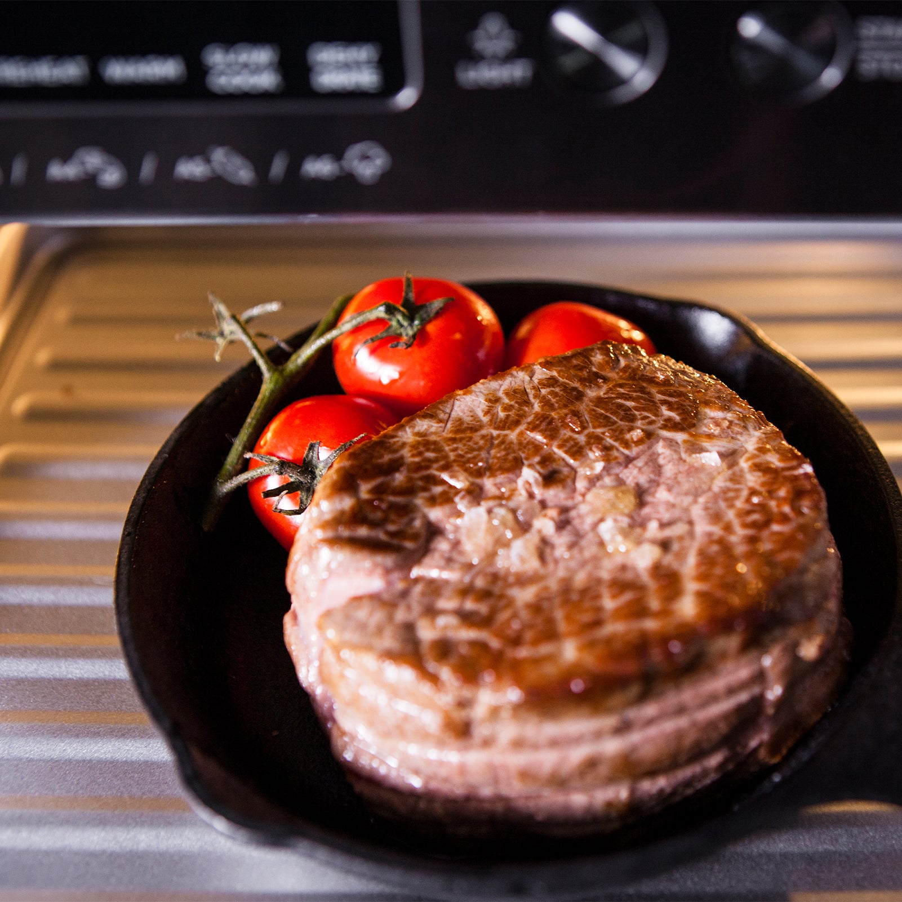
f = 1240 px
> i need the depth for the steak @ x=565, y=599
~21.9 cm
> What's the distance from my viewpoint to pixel x=866, y=116?
~30.5 cm
> Need depth of the red tomato @ x=429, y=351 from the camera.
~28.2 cm
> How far does pixel x=390, y=480 lie from the point of view of this shot?
~23.6 cm
> Work out how far pixel x=605, y=492 is from the camera's viewpoint.
~23.2 cm
> Looking at this photo, what's the depth of pixel x=79, y=212?
~32.7 cm
> How far do you reckon the steak @ x=565, y=599 is from the red tomato @ x=429, y=351?
~8.4 cm
